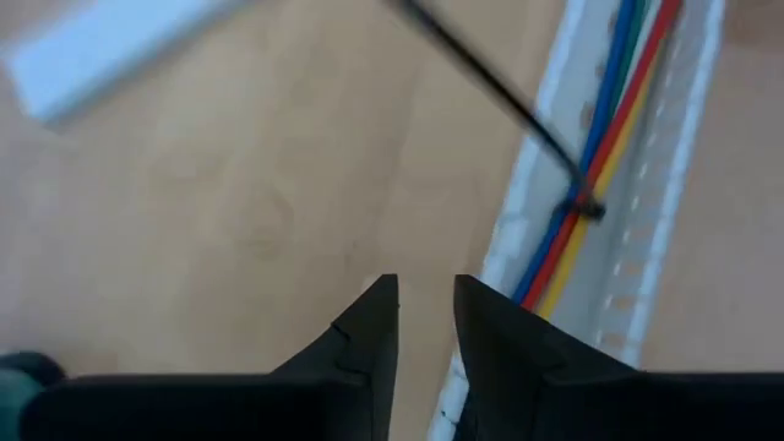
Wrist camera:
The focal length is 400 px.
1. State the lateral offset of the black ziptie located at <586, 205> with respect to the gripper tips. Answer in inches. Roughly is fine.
3 to the right
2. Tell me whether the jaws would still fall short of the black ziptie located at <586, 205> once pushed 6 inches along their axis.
No.
